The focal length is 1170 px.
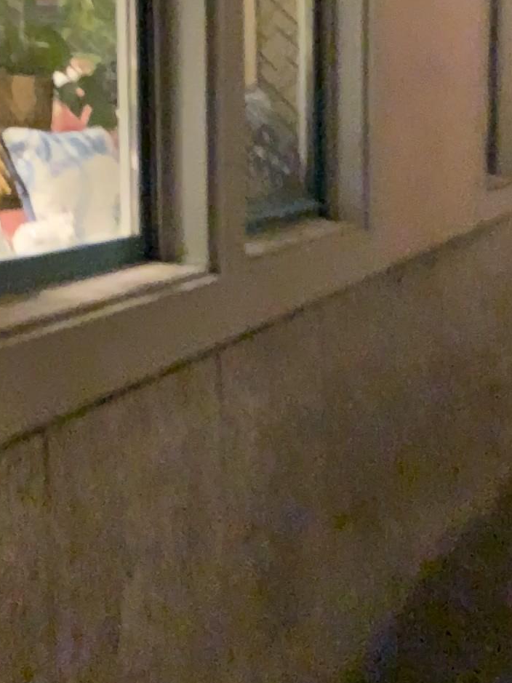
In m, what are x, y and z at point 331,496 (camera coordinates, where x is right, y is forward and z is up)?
(0.19, 3.01, -0.39)

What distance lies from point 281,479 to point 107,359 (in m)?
0.85

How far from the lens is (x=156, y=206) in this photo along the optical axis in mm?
2367

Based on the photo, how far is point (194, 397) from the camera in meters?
2.27

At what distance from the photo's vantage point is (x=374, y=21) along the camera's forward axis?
3275mm

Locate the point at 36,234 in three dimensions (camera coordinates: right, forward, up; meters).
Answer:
(-0.41, 2.18, 0.20)

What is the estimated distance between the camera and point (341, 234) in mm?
3061

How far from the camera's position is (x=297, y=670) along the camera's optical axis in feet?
9.28

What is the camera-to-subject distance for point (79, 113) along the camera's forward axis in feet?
9.43

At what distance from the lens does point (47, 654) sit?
1.80 metres

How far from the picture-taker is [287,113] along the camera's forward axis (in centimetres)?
314

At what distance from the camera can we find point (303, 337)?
279 cm

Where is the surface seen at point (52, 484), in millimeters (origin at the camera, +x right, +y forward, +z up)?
(-305, 1801, -213)
